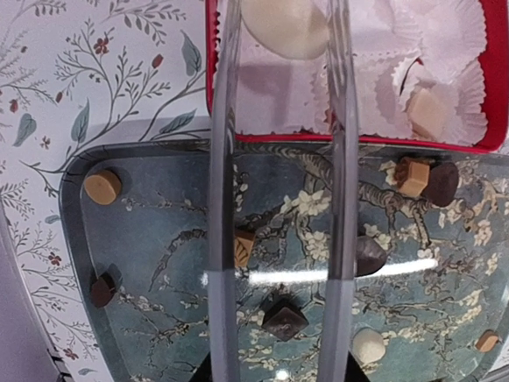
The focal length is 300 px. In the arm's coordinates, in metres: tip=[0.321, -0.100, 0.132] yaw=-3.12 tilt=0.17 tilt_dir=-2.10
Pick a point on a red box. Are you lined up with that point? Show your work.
Red box: at (495, 59)
Spot straight below the gripper: (263, 229)
Error right in the picture ≈ 0.154 m
Error up in the picture ≈ 0.128 m
Picture right, in the arm's axes = (cos(yaw), sin(yaw)) = (cos(-3.12), sin(-3.12)) = (-1.000, -0.022)
Picture up, in the arm's axes = (-sin(yaw), cos(yaw)) = (0.022, -1.000)
Move = error right · picture right + error up · picture up = 0.154 · (-1.000, -0.022) + 0.128 · (0.022, -1.000) = (-0.151, -0.131) m
Goal = tip + move = (0.321, -0.100) + (-0.151, -0.131) = (0.170, -0.231) m
Distance to move = √((-0.151)² + (-0.131)²) = 0.200 m
Lined up (within 0.02 m)? 0.200 ≥ 0.02, so no
